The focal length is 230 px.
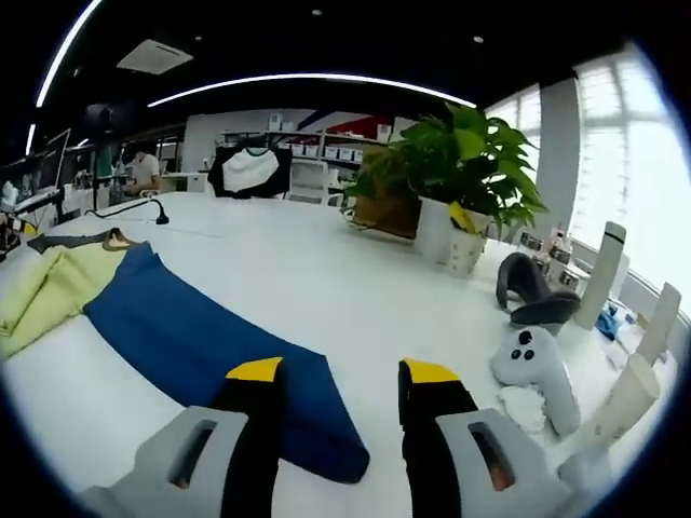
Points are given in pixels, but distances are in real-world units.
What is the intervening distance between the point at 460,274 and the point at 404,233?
26.2cm

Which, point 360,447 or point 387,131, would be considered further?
point 387,131

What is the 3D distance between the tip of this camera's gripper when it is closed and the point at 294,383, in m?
0.060

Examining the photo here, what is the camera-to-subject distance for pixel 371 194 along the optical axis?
53.8 cm

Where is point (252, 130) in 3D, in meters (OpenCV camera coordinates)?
(-2.254, -3.195, 4.699)

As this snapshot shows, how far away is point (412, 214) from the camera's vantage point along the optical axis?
0.607 m

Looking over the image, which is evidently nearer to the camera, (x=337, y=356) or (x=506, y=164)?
(x=337, y=356)

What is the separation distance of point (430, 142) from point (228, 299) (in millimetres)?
406

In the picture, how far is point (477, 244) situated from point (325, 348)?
335 millimetres

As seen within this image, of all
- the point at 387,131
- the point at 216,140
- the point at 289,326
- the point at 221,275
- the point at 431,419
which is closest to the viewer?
the point at 431,419

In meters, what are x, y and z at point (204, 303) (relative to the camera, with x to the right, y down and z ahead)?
(-0.146, 0.048, 0.206)

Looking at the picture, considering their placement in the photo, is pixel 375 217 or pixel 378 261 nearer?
pixel 378 261

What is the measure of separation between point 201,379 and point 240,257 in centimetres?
23.9

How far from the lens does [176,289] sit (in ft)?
0.702

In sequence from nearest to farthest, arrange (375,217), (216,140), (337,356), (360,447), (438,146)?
(360,447)
(337,356)
(438,146)
(375,217)
(216,140)

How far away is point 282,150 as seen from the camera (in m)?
1.025

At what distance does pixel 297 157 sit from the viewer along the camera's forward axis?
4747 millimetres

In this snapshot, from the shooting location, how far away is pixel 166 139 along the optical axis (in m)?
4.567

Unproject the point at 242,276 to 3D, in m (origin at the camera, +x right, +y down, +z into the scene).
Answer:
(-0.132, 0.024, 0.280)

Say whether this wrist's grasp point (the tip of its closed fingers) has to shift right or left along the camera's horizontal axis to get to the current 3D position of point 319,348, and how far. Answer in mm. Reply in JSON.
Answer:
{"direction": "left", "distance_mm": 32}

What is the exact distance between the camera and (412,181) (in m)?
0.453

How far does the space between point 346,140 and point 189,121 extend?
470.1cm

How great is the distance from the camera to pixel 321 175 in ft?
6.995

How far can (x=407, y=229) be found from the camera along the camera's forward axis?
0.627 metres

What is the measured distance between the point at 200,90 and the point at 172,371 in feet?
16.840

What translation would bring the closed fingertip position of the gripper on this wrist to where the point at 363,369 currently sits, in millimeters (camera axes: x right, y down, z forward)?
(5, 35, 41)

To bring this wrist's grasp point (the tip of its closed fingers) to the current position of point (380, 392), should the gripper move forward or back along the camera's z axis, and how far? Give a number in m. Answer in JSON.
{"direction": "forward", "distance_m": 0.020}
